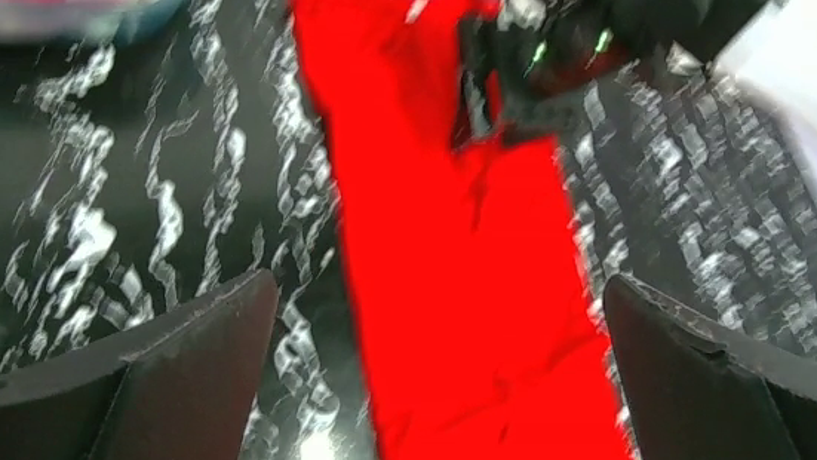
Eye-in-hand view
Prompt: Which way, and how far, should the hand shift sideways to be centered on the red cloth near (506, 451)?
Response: right 2.0 inches

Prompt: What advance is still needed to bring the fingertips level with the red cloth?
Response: about 3.0 inches

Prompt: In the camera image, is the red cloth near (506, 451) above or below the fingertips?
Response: below

